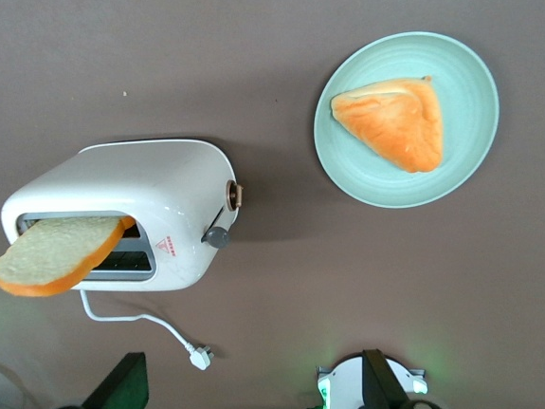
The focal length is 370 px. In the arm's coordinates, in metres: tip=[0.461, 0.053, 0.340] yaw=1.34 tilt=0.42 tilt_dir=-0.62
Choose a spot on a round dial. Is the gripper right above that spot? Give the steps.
Round dial: pixel (233, 194)
Where the gripper would land: (317, 133)
Offset right in the picture: about -0.103 m
Offset up in the picture: about -0.073 m
Picture right, in the arm's axes = (cos(yaw), sin(yaw)) = (cos(1.34), sin(1.34)) = (0.229, 0.973)
Picture up, in the arm's axes = (-sin(yaw), cos(yaw)) = (-0.973, 0.229)
Move = offset right * picture right + offset up * picture up = -0.103 * (0.229, 0.973) + (-0.073) * (-0.973, 0.229) = (0.047, -0.117) m
Target = tip + move = (0.461, 0.053) + (0.047, -0.117) = (0.508, -0.064) m
Distance to move = sqrt(0.047^2 + (-0.117)^2) = 0.126 m
Lined up (within 0.02 m)? 0.126 >= 0.02, so no
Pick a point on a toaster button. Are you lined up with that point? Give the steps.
Toaster button: pixel (217, 235)
Where the gripper would land: (317, 133)
Offset right in the picture: about -0.091 m
Offset up in the picture: about -0.073 m
Picture right, in the arm's axes = (cos(yaw), sin(yaw)) = (cos(1.34), sin(1.34)) = (0.229, 0.973)
Picture up, in the arm's axes = (-sin(yaw), cos(yaw)) = (-0.973, 0.229)
Move = offset right * picture right + offset up * picture up = -0.091 * (0.229, 0.973) + (-0.073) * (-0.973, 0.229) = (0.050, -0.105) m
Target = tip + move = (0.461, 0.053) + (0.050, -0.105) = (0.511, -0.052) m
Distance to move = sqrt(0.050^2 + (-0.105)^2) = 0.116 m
Lined up (within 0.02 m)? 0.116 >= 0.02, so no
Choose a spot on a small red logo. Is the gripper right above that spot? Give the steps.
Small red logo: pixel (168, 246)
Where the gripper would land: (317, 133)
Offset right in the picture: about -0.138 m
Offset up in the picture: about -0.078 m
Picture right, in the arm's axes = (cos(yaw), sin(yaw)) = (cos(1.34), sin(1.34)) = (0.229, 0.973)
Picture up, in the arm's axes = (-sin(yaw), cos(yaw)) = (-0.973, 0.229)
Move = offset right * picture right + offset up * picture up = -0.138 * (0.229, 0.973) + (-0.078) * (-0.973, 0.229) = (0.044, -0.152) m
Target = tip + move = (0.461, 0.053) + (0.044, -0.152) = (0.505, -0.099) m
Distance to move = sqrt(0.044^2 + (-0.152)^2) = 0.158 m
Lined up (within 0.02 m)? 0.158 >= 0.02, so no
